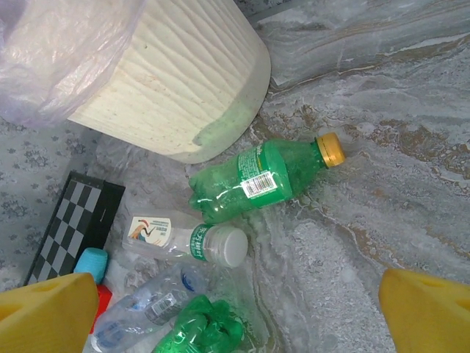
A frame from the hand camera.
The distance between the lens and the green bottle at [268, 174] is 10 inches.
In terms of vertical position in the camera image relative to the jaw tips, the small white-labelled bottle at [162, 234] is further up.
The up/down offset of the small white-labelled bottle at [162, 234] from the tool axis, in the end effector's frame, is 5 inches down.
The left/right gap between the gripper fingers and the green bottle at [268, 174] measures 1 inch right.
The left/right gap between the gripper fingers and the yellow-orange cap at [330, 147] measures 3 inches right.
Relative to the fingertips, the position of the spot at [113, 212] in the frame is higher.
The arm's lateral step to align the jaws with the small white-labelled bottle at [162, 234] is 3 inches left.
